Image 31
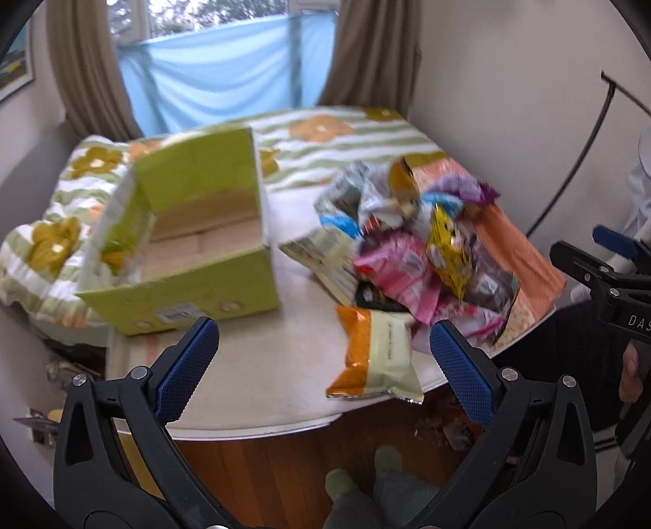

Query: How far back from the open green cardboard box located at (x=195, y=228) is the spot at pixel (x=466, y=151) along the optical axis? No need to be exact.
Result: 59 cm
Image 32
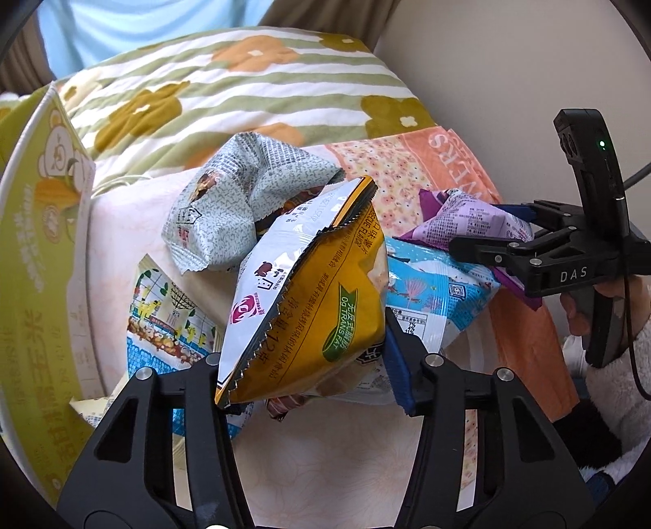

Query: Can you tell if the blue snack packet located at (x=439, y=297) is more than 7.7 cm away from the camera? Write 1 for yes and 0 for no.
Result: 1
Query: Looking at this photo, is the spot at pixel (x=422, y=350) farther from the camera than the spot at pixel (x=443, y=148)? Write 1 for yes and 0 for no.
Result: 0
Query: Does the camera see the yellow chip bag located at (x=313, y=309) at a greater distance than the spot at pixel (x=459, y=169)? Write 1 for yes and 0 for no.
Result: 0
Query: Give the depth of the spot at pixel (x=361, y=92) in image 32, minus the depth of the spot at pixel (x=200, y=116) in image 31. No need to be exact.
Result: -56 cm
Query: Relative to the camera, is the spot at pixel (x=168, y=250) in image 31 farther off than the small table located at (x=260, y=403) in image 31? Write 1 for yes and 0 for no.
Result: 1
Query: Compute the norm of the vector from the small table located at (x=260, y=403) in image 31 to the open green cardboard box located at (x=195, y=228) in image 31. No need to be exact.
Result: 32 cm
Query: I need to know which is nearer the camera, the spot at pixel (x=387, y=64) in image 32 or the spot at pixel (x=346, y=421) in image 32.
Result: the spot at pixel (x=346, y=421) in image 32
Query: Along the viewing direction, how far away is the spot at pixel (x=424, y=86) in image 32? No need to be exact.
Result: 81 cm
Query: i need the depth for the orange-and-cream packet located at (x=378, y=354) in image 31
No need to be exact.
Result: 24 cm
